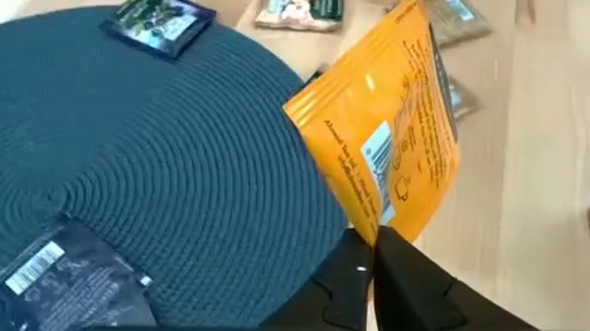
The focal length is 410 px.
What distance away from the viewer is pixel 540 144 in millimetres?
286

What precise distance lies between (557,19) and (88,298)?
0.43m

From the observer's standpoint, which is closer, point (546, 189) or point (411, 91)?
point (411, 91)

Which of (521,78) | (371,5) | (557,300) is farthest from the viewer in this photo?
(371,5)

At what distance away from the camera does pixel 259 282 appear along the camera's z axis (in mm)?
238

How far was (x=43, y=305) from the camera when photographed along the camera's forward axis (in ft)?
0.75

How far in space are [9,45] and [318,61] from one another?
10.06 inches

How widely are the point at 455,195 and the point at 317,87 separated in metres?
0.21

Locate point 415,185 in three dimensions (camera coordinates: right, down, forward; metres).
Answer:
(0.035, 0.006, 0.115)

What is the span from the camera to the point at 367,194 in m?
0.09

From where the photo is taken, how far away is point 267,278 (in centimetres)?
23.9

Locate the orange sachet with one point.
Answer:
[387,137]

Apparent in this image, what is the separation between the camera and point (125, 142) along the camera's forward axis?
0.29 metres

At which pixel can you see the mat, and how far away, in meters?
(204, 162), 0.284 meters

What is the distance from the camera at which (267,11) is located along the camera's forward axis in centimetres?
37.0

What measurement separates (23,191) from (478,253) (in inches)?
11.57

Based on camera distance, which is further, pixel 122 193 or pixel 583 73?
pixel 583 73

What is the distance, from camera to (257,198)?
0.27m

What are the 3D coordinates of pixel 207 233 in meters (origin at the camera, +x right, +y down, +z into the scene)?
(-0.054, 0.042, 0.255)
